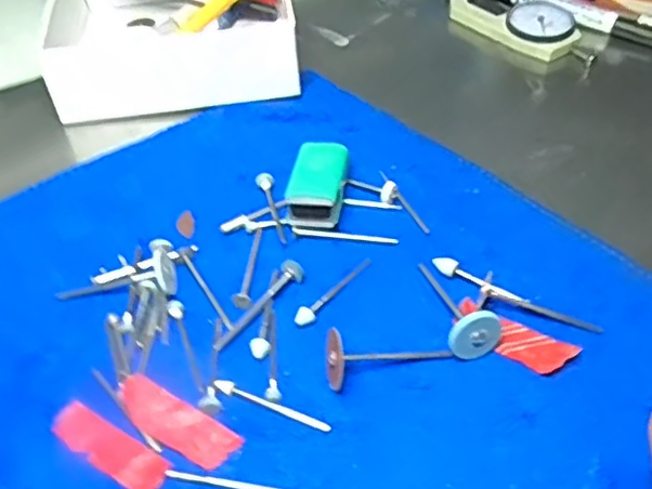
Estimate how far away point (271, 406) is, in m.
0.225
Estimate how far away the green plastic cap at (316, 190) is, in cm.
29.0
